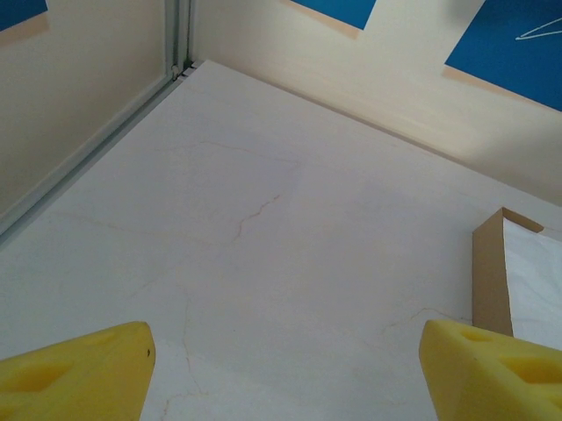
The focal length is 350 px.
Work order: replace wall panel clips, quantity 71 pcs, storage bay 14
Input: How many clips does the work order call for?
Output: It calls for 71 pcs.
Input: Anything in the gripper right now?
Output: Nothing, it's empty
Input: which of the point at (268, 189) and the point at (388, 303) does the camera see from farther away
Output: The point at (268, 189)
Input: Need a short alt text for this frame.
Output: Pale veined surface beside a wall
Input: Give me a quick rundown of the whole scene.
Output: A pale, marble-look surface with thin veins fills most of the view and meets light walls at a corner. Blue sheets are on the walls, and part of a brown box-like object with something white on it sits at the right edge. Two yellow gripper fingers show at the bottom corners.
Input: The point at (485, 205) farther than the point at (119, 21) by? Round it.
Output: 9 centimetres
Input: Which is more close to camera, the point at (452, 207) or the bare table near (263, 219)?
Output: The bare table near (263, 219)
